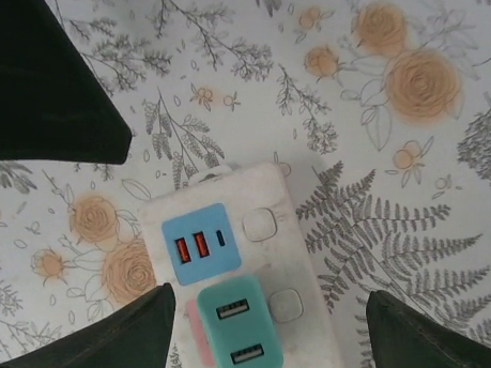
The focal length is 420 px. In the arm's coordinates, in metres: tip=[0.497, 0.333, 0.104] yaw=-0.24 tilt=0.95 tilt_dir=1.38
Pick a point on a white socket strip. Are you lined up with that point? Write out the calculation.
White socket strip: at (264, 260)
Going straight down, the gripper lands at: (280, 291)
Error right in the picture ~ -0.008 m
Error up in the picture ~ 0.016 m
Picture right, in the arm's axes = (cos(yaw), sin(yaw)) = (cos(-0.24), sin(-0.24)) = (0.971, -0.238)
Picture up, in the arm's axes = (-sin(yaw), cos(yaw)) = (0.238, 0.971)
Move = error right * picture right + error up * picture up = -0.008 * (0.971, -0.238) + 0.016 * (0.238, 0.971) = (-0.004, 0.017) m
New position = tip + move = (0.497, 0.333) + (-0.004, 0.017) = (0.493, 0.350) m
Length of the move = sqrt((-0.004)**2 + 0.017**2) = 0.017 m
Lined up (within 0.02 m)? 0.017 < 0.02, so yes
